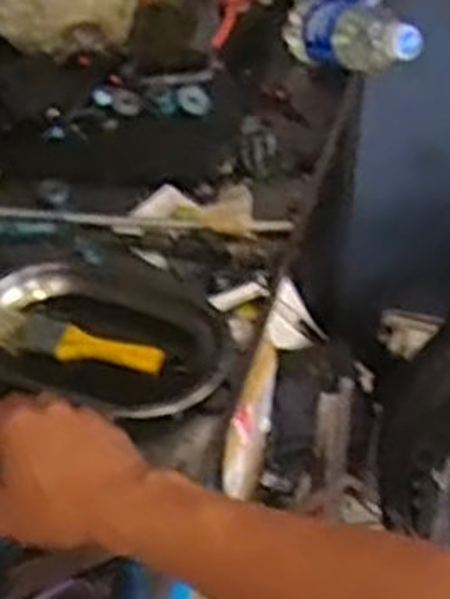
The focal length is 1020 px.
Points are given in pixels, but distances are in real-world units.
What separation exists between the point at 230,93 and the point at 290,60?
0.456 feet

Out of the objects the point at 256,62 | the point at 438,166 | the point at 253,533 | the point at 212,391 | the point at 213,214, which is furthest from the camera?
the point at 438,166

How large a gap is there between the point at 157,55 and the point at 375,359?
647 millimetres

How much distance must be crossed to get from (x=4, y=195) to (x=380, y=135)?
1.957ft

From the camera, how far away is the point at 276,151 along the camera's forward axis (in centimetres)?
100.9

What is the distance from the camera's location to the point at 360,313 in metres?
1.578

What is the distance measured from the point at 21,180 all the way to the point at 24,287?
0.191m

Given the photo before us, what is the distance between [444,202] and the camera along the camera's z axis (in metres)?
1.455

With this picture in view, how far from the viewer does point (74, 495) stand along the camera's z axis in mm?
539

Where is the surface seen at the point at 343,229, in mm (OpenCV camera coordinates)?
(172, -100, 1511)

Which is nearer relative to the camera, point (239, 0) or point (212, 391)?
point (212, 391)

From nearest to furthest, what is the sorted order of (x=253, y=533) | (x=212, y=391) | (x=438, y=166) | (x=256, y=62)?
(x=253, y=533)
(x=212, y=391)
(x=256, y=62)
(x=438, y=166)

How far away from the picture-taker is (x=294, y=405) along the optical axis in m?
1.443

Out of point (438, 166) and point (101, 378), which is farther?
point (438, 166)

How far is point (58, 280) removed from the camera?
2.860 ft

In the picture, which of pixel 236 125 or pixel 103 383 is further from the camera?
pixel 236 125

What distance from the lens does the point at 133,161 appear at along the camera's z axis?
101.6 cm

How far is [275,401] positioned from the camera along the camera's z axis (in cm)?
142.7

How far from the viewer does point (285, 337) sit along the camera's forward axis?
154.8 centimetres

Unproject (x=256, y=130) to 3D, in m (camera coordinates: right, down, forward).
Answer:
(0.029, -0.158, 0.988)

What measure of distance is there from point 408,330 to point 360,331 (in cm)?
7.4

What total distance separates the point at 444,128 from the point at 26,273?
2.401ft

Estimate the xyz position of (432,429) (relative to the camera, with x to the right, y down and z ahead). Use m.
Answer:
(0.290, 0.182, 1.427)
